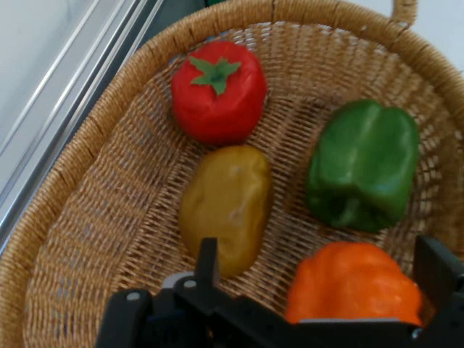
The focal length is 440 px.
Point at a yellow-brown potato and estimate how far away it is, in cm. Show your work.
Location: (228, 196)
Edge pixels: (183, 197), (267, 219)
Size in pixels = √((267 - 183)² + (219 - 197)²) = 87 px
True size ≈ 5.9 cm
Depth = focal length · true size / size in pixels = 440 · 5.9 / 87 = 29.8 cm
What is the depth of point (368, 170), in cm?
27.4
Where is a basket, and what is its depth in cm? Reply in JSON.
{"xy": [96, 235], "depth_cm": 32.7}
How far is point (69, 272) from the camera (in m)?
0.309
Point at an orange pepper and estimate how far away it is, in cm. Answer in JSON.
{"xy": [351, 280], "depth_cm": 24.1}
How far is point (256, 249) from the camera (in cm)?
29.2
